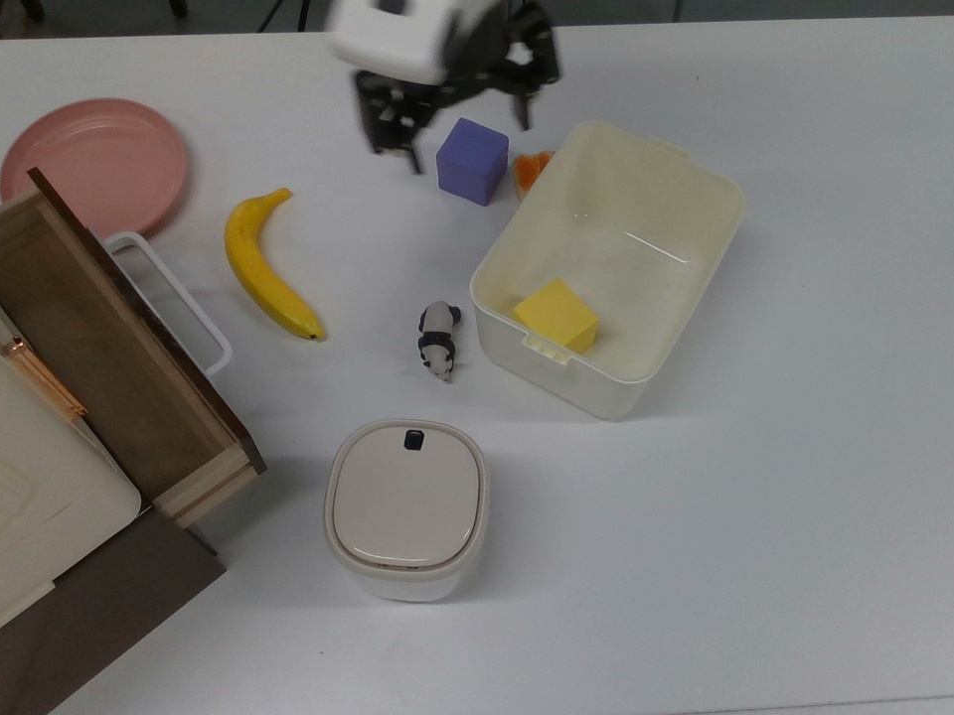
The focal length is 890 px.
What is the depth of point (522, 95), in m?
0.65
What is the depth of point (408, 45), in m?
0.48
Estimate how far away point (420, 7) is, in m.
0.48
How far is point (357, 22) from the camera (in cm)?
49.0
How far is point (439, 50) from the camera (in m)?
0.50
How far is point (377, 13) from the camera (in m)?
0.49
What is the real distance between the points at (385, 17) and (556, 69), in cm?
18.7
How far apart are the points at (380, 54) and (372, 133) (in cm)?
13.7
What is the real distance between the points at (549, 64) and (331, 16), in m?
0.19
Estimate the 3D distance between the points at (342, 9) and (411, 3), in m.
0.04
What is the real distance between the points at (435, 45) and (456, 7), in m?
0.03
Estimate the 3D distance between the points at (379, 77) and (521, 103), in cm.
11.7
